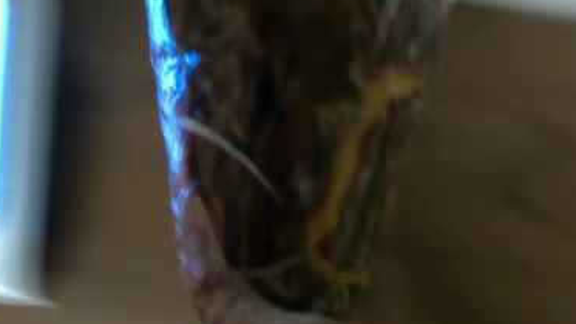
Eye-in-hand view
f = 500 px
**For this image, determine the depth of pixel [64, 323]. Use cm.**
19.2 centimeters.

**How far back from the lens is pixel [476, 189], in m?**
0.237 meters.

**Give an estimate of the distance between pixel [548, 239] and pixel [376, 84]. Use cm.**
21.4 centimeters.

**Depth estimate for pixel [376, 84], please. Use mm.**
63 millimeters.

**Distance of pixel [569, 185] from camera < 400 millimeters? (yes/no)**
Yes.

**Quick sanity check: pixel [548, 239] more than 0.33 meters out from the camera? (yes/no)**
No.

